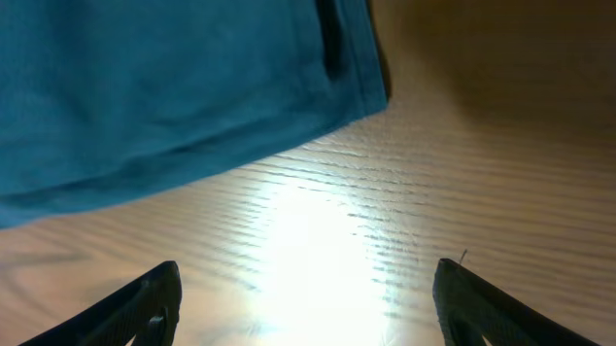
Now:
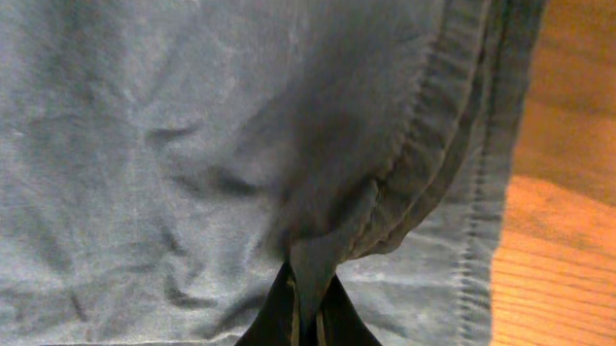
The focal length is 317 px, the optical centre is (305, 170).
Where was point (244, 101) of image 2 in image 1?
out of view
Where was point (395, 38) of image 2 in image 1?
out of view
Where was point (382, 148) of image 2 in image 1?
out of view
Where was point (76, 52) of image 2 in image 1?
out of view
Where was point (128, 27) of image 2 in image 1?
out of view
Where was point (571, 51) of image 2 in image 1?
out of view
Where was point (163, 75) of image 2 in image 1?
out of view
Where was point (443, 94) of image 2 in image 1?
out of view
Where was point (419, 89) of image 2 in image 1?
out of view
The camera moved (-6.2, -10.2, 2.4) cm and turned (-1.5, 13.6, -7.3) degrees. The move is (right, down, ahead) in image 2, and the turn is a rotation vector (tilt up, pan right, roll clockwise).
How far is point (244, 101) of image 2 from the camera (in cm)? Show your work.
In image 1: out of view, so can't triangulate
Estimated depth ≈ 12.4 cm
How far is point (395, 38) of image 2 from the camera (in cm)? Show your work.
In image 1: out of view, so can't triangulate
Estimated depth ≈ 11.6 cm
